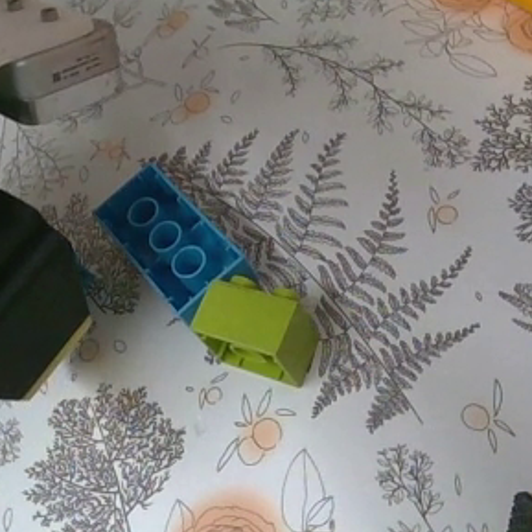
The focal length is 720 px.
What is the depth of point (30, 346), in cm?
22.6
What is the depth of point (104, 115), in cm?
34.3
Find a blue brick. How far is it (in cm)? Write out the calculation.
Position in the image: (170, 240)
Opposite edges: (142, 273), (205, 217)
Apparent size = sqrt((205 - 142)^2 + (273 - 217)^2) = 84 px
Real size: about 3.1 cm
Distance = focal length * real size / apparent size = 720 * 3.1 / 84 = 26.6 cm
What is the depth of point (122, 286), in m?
0.292
